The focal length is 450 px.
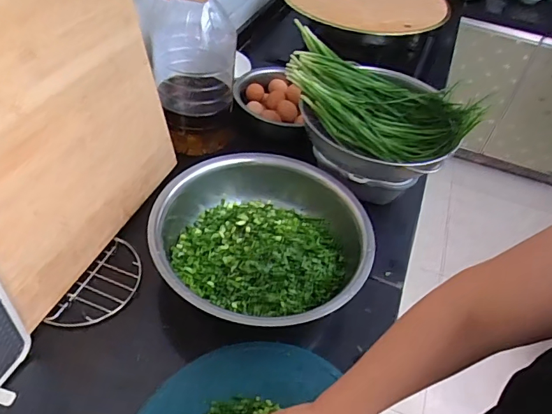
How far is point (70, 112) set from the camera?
0.623 meters

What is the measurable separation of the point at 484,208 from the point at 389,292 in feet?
5.303

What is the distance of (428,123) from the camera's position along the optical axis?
900 millimetres

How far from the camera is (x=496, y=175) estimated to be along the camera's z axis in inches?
86.13

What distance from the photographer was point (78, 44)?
62.0 cm

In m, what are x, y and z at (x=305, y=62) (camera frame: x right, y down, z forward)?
(0.056, -0.272, 0.848)

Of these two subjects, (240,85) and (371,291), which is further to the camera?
(240,85)

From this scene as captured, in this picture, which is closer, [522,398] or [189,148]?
[522,398]

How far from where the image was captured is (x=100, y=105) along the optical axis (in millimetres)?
673

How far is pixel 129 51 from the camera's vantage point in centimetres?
71.5

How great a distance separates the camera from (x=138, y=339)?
66.5 cm

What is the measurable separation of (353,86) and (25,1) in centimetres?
57.3

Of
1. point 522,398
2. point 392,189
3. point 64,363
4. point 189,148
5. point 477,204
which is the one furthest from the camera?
point 477,204

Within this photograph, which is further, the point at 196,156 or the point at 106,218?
the point at 196,156

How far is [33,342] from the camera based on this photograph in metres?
0.632

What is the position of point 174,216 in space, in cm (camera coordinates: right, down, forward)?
(-18.9, 1.7, 83.6)

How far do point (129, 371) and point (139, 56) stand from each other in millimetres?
494

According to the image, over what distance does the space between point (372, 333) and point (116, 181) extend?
1.588 ft

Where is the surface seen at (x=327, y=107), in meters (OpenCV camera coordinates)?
(0.099, -0.189, 0.858)

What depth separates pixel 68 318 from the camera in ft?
2.180

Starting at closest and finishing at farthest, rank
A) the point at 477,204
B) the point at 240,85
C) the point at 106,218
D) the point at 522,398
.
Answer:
1. the point at 522,398
2. the point at 106,218
3. the point at 240,85
4. the point at 477,204

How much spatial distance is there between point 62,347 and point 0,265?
5.87 inches

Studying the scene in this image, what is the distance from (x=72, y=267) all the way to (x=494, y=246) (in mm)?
2009
